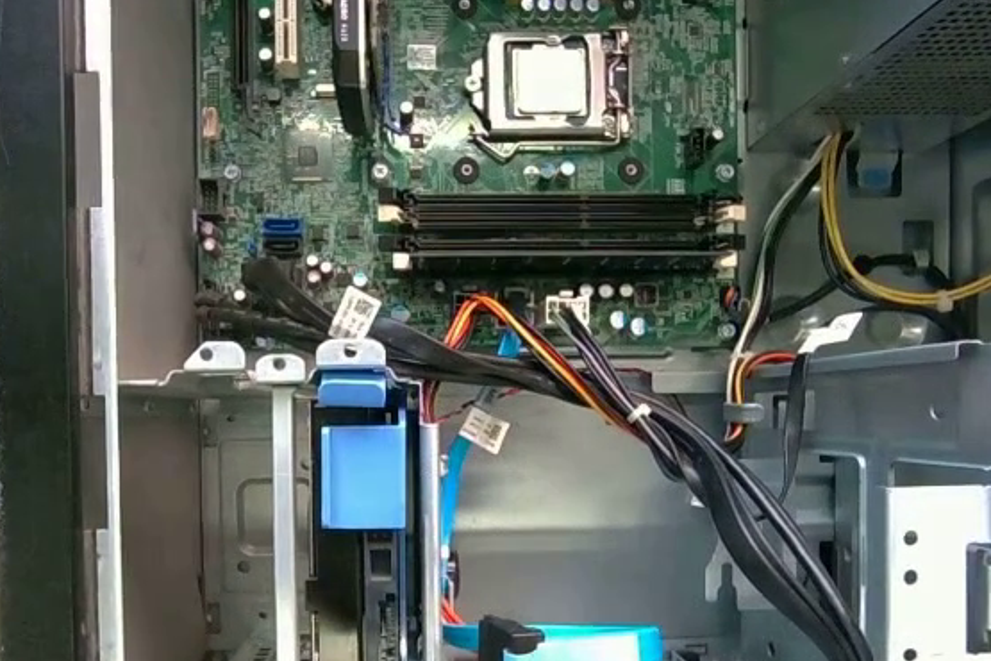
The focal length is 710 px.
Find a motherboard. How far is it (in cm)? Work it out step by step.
Pixel: (425, 149)
Edges: (199, 173), (738, 173)
Apparent span = 738 - 199 = 539 px
Actual span: about 24.3 cm
Distance from the camera = focal length * actual span / apparent span = 710 * 24.3 / 539 = 32.0 cm
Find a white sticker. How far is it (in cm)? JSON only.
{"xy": [358, 306], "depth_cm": 24.5}
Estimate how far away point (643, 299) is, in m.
0.314
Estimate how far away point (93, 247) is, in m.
0.165
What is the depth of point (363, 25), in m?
0.247
